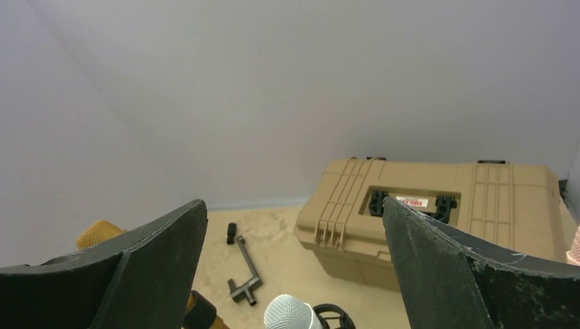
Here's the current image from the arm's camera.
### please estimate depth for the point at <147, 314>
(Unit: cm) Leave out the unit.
8.9

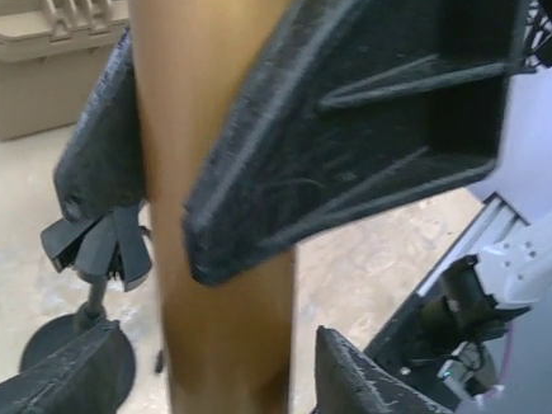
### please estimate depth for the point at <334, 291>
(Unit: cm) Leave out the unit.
68.1

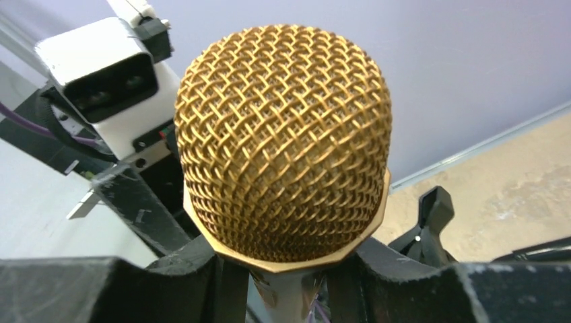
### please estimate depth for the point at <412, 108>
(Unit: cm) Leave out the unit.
62.8

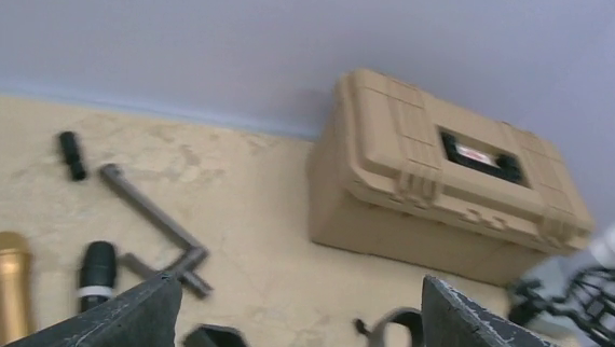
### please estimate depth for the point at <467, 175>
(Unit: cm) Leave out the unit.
64.9

